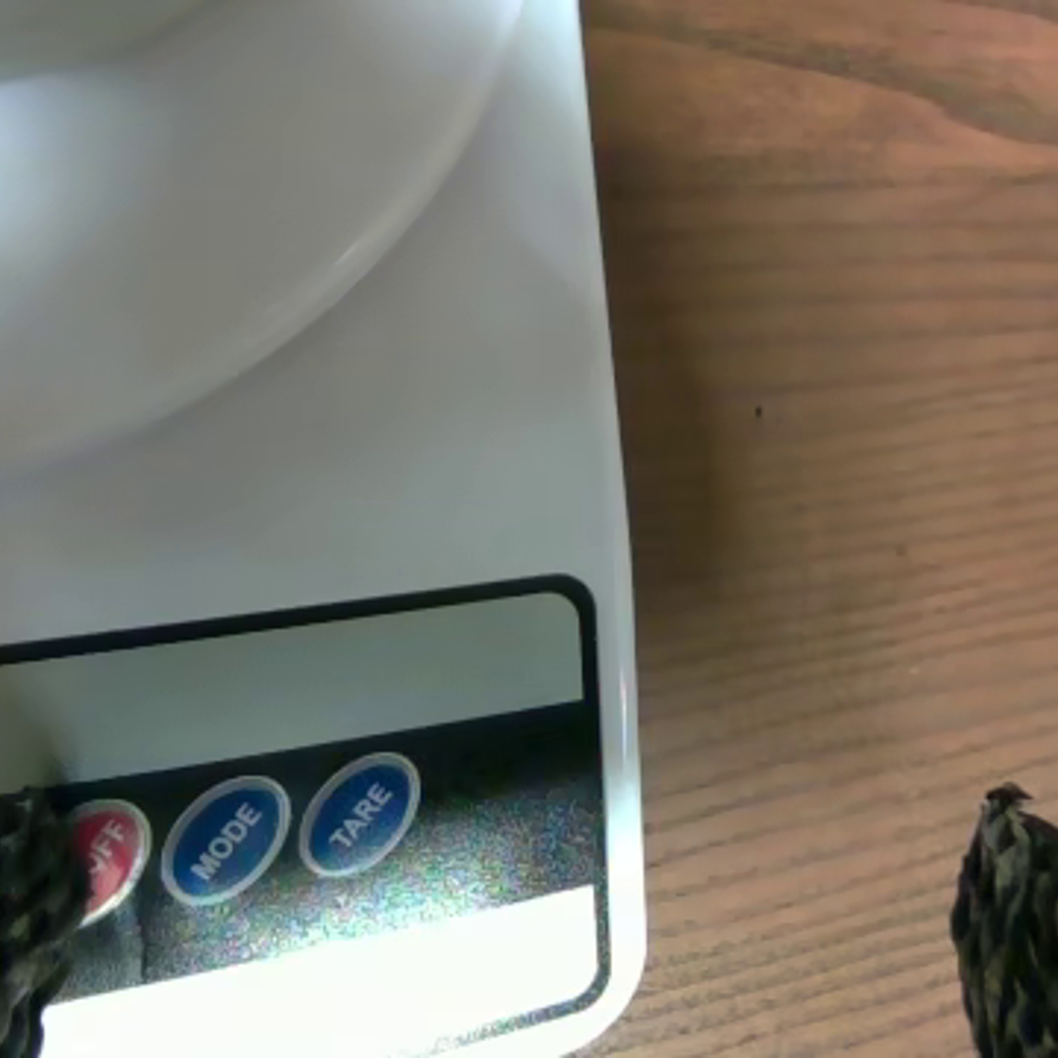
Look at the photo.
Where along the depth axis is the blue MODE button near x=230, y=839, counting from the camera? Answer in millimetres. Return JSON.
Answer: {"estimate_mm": 101}
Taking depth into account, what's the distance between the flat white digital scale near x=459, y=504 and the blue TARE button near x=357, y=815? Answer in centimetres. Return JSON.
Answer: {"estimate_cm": 3.6}
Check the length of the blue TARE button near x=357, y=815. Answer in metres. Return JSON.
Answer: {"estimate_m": 0.016}
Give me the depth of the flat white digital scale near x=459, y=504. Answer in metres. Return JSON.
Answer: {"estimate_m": 0.105}
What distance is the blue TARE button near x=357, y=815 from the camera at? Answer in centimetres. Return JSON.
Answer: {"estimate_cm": 10.5}
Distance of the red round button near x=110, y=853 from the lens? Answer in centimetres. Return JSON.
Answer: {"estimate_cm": 9.7}
